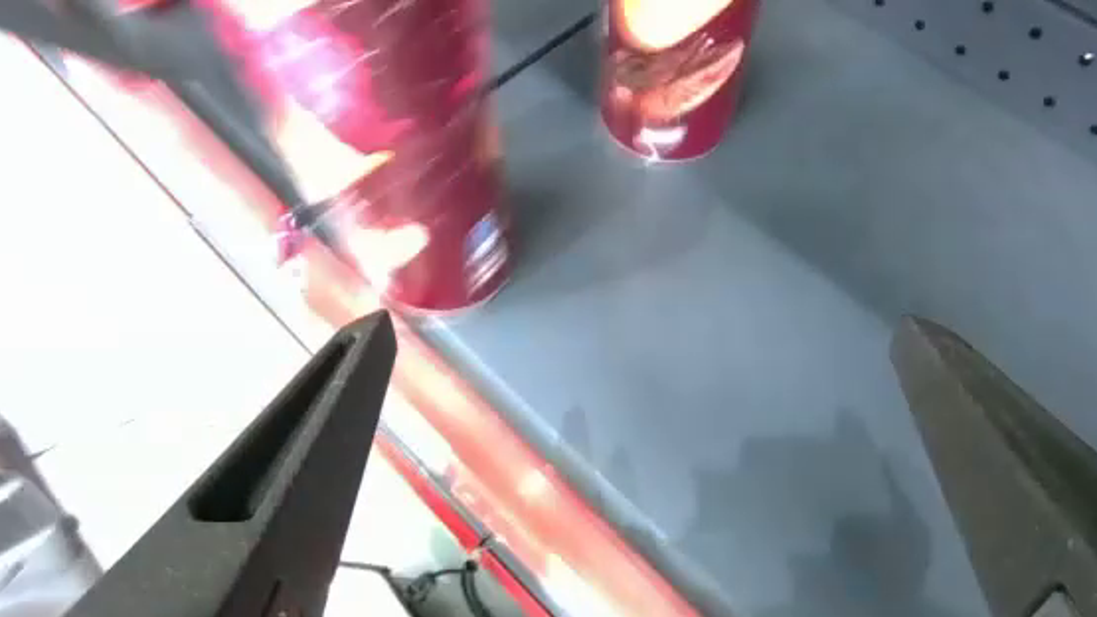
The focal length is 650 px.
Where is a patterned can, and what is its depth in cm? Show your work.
Location: (675, 58)
Edges: (603, 80), (738, 80)
Apparent size = 738 − 603 = 135 px
True size ≈ 5.7 cm
Distance = focal length × true size / apparent size = 650 × 5.7 / 135 = 27.4 cm
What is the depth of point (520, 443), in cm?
24.8
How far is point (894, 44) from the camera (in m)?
0.34
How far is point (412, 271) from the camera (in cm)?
23.2
